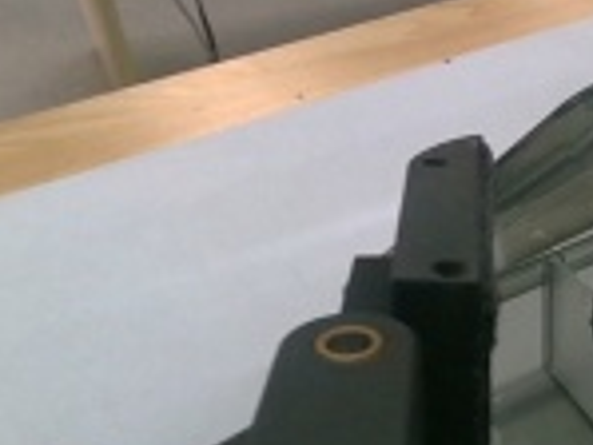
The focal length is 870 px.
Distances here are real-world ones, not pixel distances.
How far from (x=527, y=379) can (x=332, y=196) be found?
112 millimetres

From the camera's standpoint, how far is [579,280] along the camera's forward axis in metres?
0.200

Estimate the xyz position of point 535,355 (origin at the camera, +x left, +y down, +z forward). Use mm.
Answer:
(-63, 36, 223)

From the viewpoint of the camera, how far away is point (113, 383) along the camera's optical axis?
257mm

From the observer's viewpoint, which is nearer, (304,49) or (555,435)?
(555,435)

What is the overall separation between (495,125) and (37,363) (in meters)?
0.183

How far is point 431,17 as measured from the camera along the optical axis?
46.8cm

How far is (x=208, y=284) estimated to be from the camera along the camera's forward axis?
0.285m

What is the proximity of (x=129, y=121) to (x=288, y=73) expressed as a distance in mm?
80

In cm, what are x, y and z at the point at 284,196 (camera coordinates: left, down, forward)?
(0.3, -0.9, 31.7)

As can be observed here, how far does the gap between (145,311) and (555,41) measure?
0.731ft

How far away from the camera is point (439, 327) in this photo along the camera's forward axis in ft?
0.263

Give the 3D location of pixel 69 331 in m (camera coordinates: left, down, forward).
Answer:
(0.066, 0.033, 0.278)

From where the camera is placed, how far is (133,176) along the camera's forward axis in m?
0.344

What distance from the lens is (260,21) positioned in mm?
2159

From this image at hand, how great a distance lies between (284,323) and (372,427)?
0.657 feet

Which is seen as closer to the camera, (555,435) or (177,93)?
(555,435)

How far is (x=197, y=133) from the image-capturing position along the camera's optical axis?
40.7 cm

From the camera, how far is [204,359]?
258mm

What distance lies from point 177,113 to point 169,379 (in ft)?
0.646
